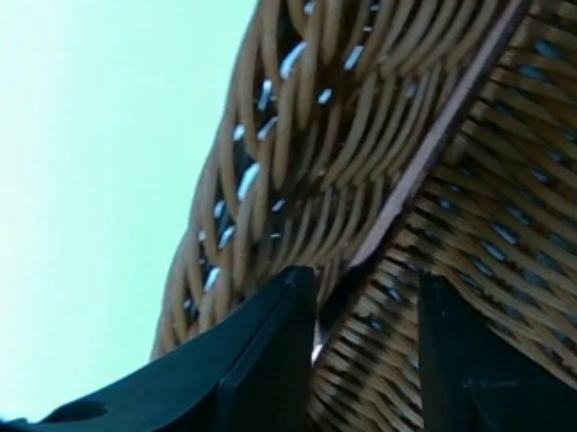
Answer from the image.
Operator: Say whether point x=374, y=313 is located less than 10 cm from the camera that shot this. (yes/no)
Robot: No.
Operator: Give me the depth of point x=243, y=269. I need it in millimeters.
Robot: About 155 mm.
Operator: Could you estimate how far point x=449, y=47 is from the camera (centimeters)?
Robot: About 14.4 cm.
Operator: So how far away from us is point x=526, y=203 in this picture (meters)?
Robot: About 0.155 m.
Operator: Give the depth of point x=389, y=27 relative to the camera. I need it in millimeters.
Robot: About 131 mm.
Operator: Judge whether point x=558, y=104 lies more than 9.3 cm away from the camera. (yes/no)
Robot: Yes.
